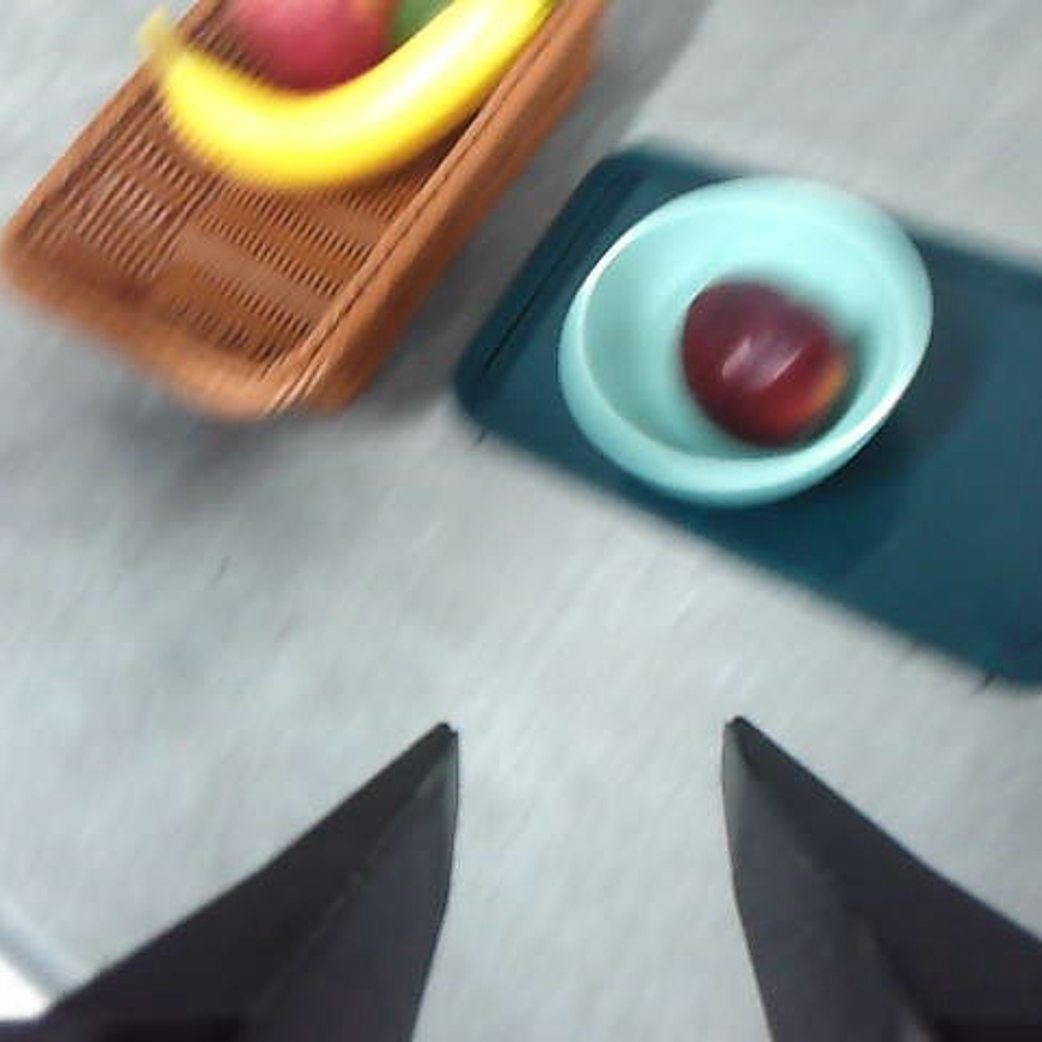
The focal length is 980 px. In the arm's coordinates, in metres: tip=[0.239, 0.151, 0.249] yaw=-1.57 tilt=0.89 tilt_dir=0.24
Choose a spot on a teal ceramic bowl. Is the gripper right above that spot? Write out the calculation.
Teal ceramic bowl: at (624, 337)
Going straight down, the gripper lands at: (770, 928)
Error right in the picture ≈ -0.034 m
Error up in the picture ≈ 0.203 m
Picture right, in the arm's axes = (cos(yaw), sin(yaw)) = (cos(-1.57), sin(-1.57)) = (0.001, -1.000)
Picture up, in the arm's axes = (-sin(yaw), cos(yaw)) = (1.000, 0.001)
Move = error right * picture right + error up * picture up = -0.034 * (0.001, -1.000) + 0.203 * (1.000, 0.001) = (0.203, 0.034) m
Goal = tip + move = (0.239, 0.151) + (0.203, 0.034) = (0.442, 0.185) m
Distance to move = sqrt(0.203^2 + 0.034^2) = 0.206 m
Lined up (within 0.02 m)? 0.206 >= 0.02, so no
